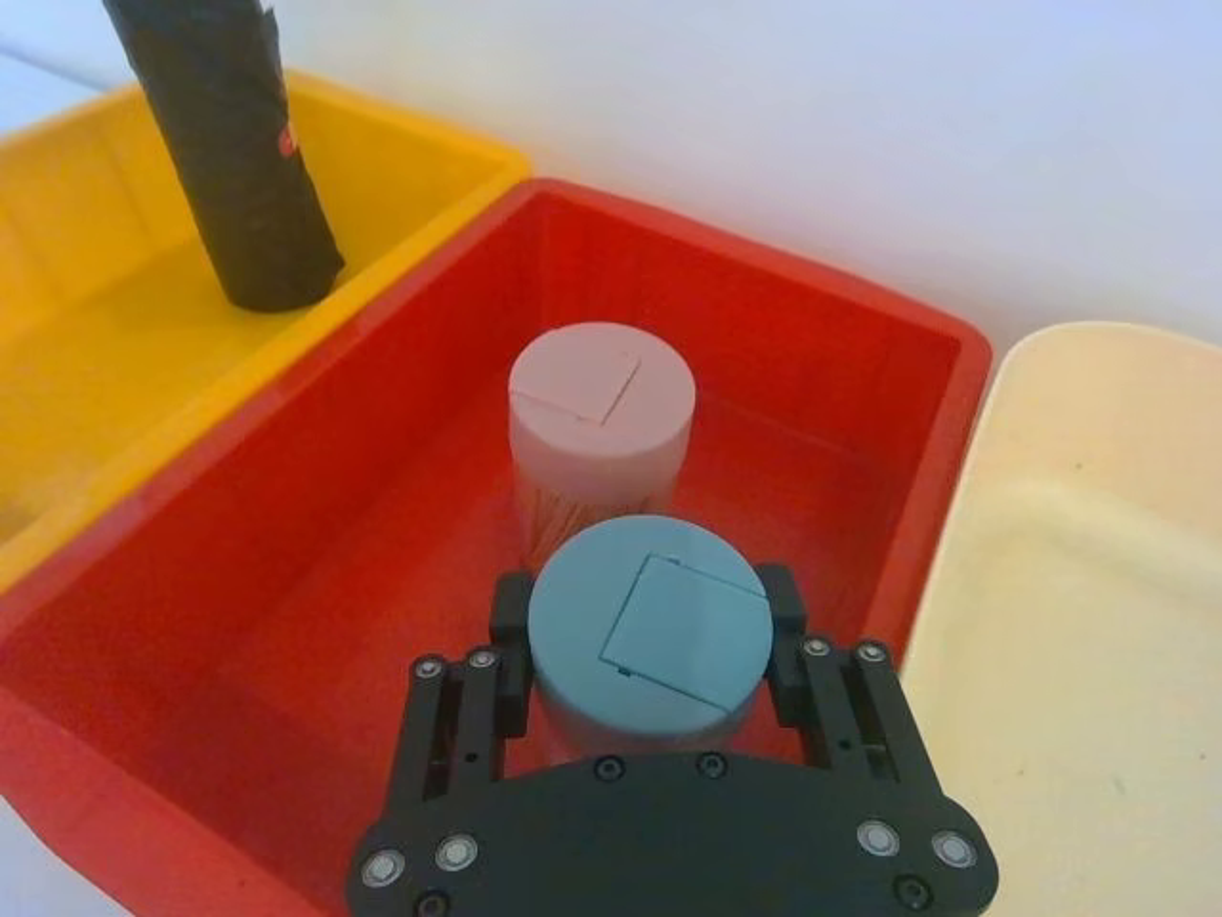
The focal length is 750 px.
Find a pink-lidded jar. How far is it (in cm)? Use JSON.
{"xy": [600, 390], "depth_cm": 19.5}
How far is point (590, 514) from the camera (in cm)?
20.0
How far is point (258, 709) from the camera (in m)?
0.22
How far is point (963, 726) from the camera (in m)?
0.23
